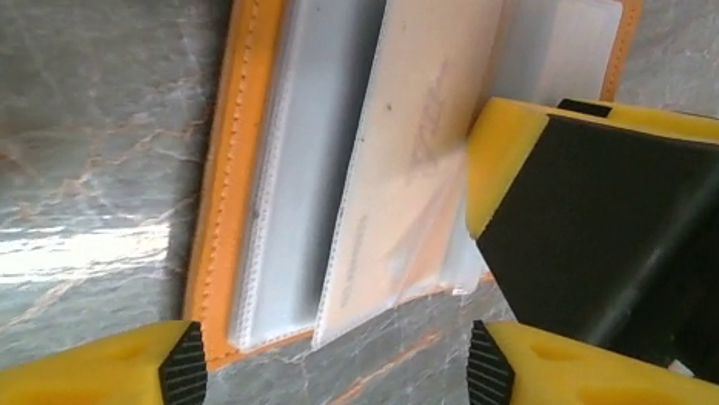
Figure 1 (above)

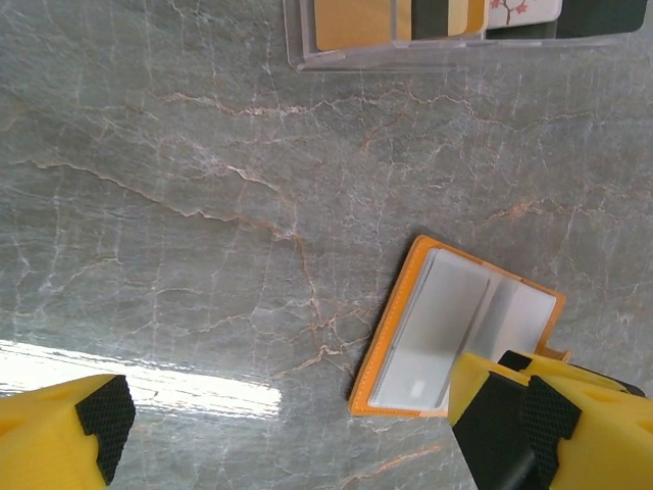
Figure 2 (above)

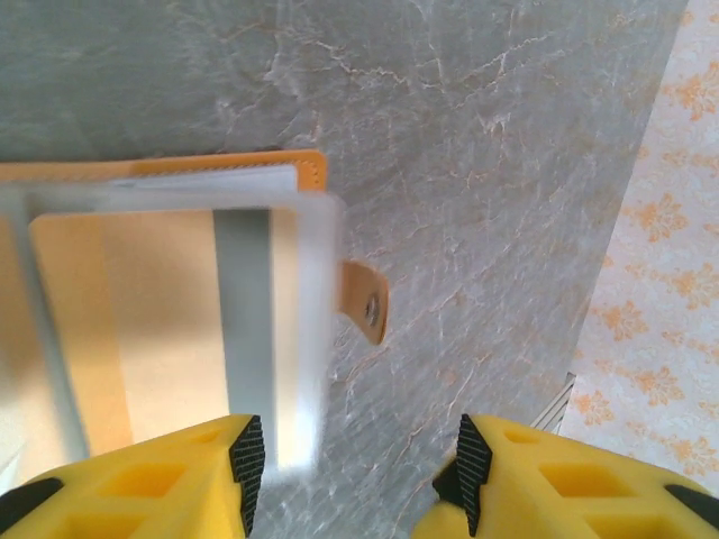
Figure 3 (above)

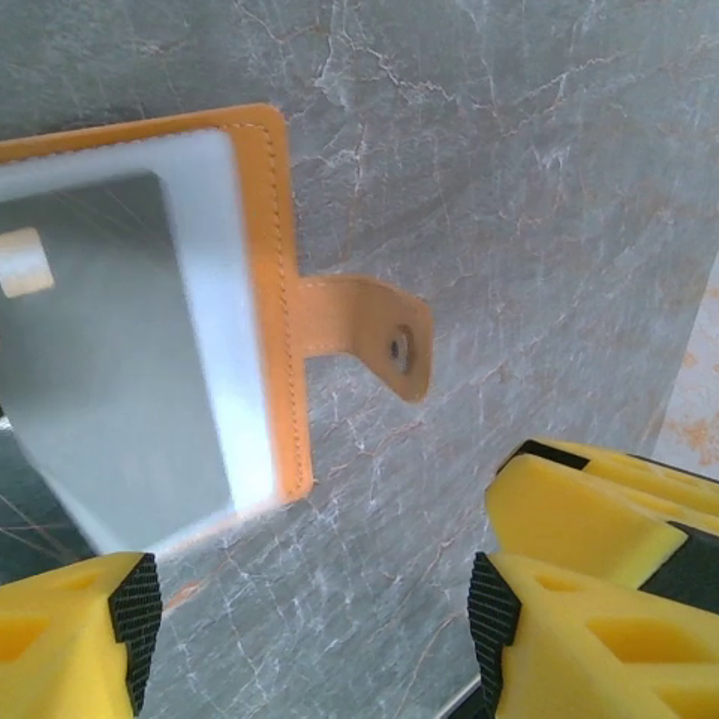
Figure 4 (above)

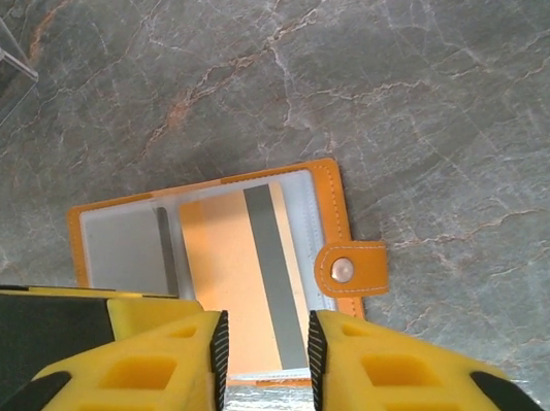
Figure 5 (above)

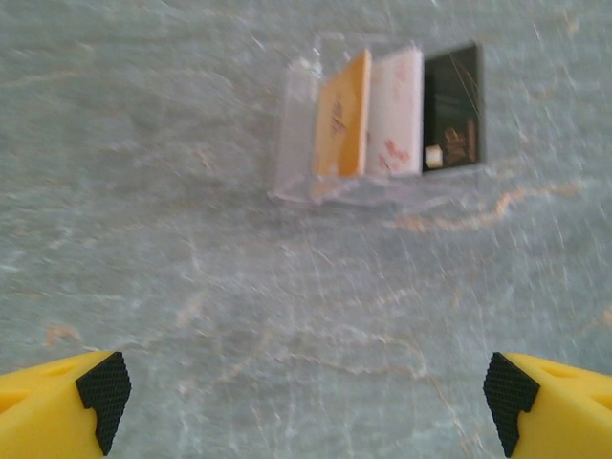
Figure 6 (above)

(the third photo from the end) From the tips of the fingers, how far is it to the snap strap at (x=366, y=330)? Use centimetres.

9.5 centimeters

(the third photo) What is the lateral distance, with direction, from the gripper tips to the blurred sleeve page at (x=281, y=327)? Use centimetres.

left by 2.7 centimeters

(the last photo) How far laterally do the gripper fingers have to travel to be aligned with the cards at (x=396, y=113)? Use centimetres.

right by 5.5 centimeters

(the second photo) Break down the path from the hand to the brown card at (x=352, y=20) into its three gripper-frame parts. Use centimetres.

right by 0.9 centimeters, then up by 8.3 centimeters, then forward by 10.3 centimeters

